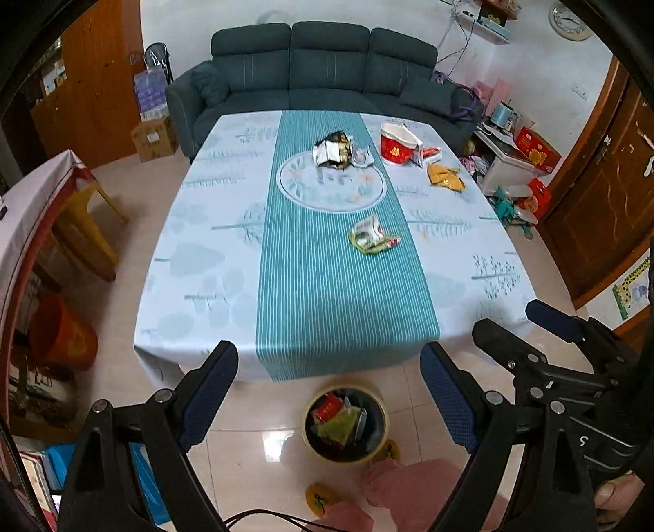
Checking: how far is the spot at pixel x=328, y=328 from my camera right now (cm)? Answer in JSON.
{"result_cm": 29.5}

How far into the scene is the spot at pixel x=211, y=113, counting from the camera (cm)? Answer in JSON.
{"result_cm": 117.4}

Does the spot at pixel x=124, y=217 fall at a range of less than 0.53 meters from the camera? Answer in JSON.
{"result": false}

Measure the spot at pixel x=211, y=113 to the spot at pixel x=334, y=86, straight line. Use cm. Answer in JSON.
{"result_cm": 94.4}

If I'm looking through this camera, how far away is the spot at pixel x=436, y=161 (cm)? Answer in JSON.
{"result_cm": 53.4}

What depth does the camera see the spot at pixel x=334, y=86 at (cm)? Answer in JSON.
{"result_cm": 151.1}

